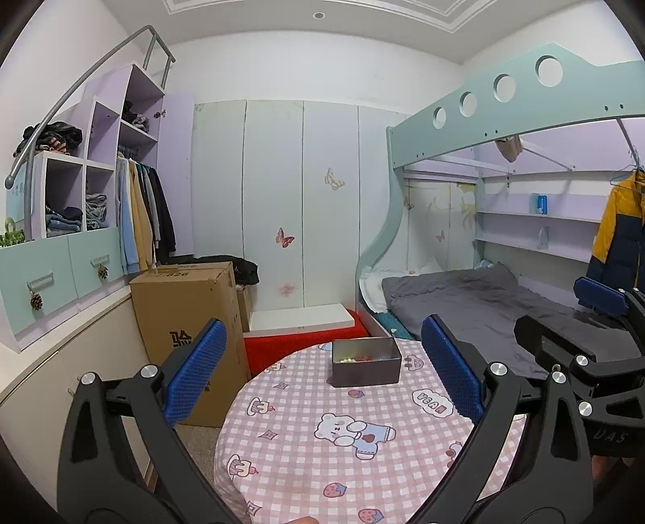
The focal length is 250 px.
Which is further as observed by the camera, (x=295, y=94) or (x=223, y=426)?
(x=295, y=94)

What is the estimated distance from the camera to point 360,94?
5.237 feet

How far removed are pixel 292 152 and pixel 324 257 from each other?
0.74 m

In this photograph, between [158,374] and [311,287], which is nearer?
[158,374]

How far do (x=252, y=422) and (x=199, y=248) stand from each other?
139.0cm

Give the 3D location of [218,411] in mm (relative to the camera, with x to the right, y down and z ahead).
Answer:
(-518, 796, 948)

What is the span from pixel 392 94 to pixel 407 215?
97.7cm

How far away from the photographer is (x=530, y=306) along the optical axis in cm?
101.4

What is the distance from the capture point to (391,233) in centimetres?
174.3

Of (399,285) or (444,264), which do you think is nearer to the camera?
(399,285)

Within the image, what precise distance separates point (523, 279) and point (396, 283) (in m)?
1.07

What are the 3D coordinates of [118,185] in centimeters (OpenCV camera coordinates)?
(-98.5, -30.4, 86.2)

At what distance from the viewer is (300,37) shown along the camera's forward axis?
1429 mm

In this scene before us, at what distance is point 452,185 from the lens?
1.81 m

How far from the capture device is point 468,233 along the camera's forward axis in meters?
1.91

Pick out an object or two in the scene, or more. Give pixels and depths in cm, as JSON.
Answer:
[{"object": "pink checked cloth", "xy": [306, 456], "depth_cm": 28.0}, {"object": "cardboard box", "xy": [190, 323], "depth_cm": 87.8}, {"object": "dark grey metal box", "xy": [366, 367], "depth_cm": 44.8}]

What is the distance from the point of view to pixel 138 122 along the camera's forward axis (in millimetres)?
1027

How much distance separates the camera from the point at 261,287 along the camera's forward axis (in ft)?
5.38
